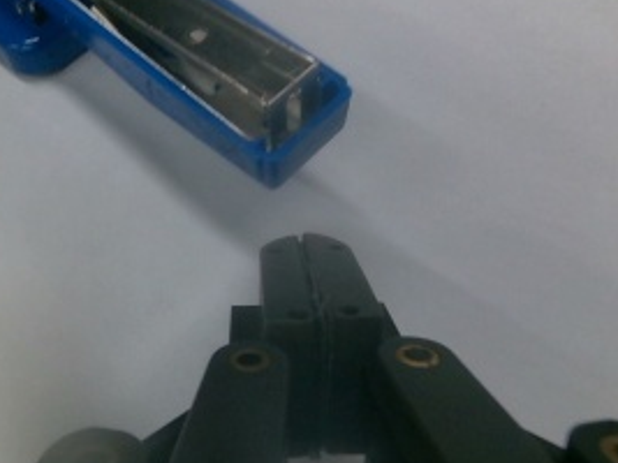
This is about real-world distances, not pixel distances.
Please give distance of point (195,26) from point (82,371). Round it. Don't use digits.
Eight centimetres.
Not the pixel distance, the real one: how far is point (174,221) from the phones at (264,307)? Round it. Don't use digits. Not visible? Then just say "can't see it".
can't see it
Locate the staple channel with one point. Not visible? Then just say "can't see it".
(276,109)
